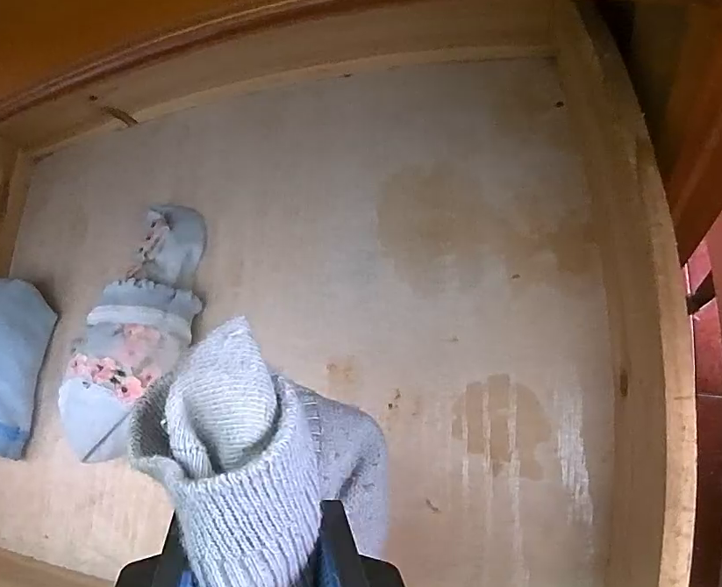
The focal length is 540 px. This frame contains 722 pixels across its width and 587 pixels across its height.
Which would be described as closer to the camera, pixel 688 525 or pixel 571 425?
pixel 688 525

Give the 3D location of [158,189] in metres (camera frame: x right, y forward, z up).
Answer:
(-0.112, 0.288, 0.061)

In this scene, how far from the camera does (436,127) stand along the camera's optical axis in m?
0.256

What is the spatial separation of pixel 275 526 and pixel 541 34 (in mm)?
259

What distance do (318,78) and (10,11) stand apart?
0.666ft

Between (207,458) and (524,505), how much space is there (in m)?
0.143

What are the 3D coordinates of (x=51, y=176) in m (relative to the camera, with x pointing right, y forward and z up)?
(-0.203, 0.317, 0.086)

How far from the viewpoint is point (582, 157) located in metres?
0.232

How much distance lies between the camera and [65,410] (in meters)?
0.218

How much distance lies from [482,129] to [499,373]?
0.383 feet

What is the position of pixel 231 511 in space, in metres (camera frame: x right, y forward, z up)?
(-0.023, 0.089, -0.039)

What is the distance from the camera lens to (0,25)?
0.100m

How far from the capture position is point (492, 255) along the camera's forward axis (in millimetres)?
229

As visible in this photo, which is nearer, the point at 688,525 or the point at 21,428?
the point at 688,525

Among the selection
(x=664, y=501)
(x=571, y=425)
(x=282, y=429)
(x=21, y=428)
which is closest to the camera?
(x=282, y=429)

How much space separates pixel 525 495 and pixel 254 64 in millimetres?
252

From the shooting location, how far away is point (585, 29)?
0.180 metres

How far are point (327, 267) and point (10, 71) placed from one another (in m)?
0.159

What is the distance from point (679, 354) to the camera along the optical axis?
0.135 meters

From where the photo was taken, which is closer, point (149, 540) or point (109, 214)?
point (149, 540)

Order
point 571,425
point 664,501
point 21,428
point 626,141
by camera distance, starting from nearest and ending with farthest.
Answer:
point 664,501, point 626,141, point 571,425, point 21,428

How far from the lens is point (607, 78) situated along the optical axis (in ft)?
0.560

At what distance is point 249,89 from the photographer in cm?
29.3
